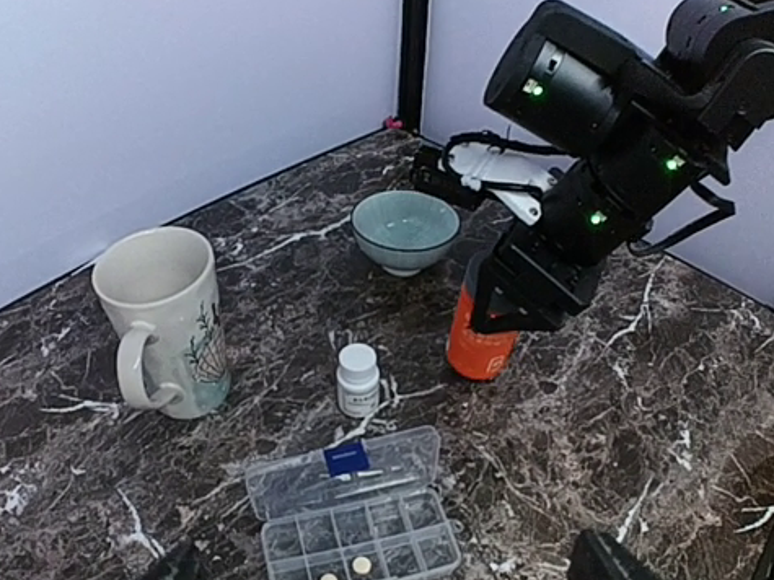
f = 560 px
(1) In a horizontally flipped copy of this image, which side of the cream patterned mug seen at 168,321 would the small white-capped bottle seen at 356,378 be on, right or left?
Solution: left
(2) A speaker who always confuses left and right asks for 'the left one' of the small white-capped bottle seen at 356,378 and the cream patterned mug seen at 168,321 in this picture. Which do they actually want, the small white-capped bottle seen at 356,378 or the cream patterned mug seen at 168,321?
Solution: the small white-capped bottle
